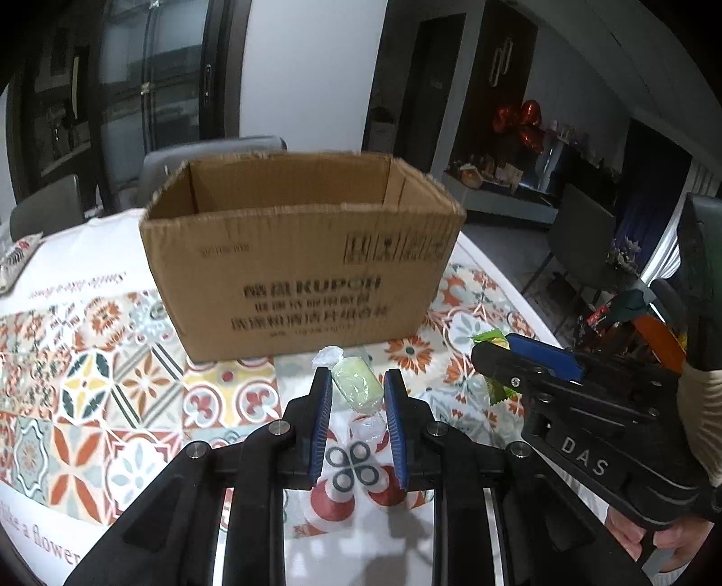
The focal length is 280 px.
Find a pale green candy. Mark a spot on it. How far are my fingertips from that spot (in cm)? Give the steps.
Where the fingertips would meet: at (356, 378), depth: about 13.1 cm
Pale green candy: at (354, 379), depth: about 12.5 cm
Ahead = object depth - fingertip depth = 12.5 - 13.1 = -0.6 cm
Right of the fingertips: about -0.1 cm
Down from the fingertips: about -0.1 cm
Straight-line distance = sqrt(ahead^2 + right^2 + down^2) = sqrt((-0.6)^2 + (-0.1)^2 + (-0.1)^2) = 0.6 cm
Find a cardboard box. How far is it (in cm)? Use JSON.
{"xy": [282, 253], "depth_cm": 17.2}
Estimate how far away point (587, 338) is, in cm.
47.0
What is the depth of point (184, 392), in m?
0.211
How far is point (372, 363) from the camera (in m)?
0.267
